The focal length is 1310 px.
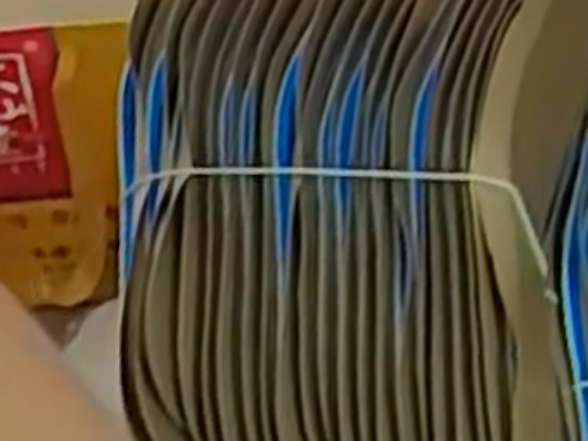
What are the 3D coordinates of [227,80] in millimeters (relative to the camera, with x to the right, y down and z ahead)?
(-28, -59, 557)

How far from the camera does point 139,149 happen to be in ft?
1.770

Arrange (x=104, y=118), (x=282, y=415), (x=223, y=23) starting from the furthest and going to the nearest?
(x=104, y=118)
(x=223, y=23)
(x=282, y=415)

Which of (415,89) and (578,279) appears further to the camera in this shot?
(578,279)

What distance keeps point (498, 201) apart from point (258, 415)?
12.4 centimetres

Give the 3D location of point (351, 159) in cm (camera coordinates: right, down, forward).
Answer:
(2.3, -2.5, 53.1)

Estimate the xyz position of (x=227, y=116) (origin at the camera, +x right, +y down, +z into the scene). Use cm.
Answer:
(-2.8, -4.3, 54.6)

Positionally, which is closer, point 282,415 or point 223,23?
point 282,415

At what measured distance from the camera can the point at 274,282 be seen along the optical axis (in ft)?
1.713

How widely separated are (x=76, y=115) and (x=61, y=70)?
3.2 centimetres

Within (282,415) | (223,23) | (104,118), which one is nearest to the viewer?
(282,415)

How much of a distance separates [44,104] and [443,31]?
22.1 centimetres

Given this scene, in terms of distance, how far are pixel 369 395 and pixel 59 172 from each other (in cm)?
26.8

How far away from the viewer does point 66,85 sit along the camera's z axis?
2.123 ft

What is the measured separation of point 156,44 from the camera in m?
0.559

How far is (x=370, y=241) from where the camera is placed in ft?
1.687

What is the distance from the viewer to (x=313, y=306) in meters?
0.516

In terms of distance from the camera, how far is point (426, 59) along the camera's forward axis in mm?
550

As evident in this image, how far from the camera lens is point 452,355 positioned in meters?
0.496

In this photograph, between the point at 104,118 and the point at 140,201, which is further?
the point at 104,118

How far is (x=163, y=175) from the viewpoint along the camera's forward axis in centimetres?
53.0

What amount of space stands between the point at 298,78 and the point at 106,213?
0.682ft

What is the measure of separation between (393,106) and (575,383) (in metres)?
0.146
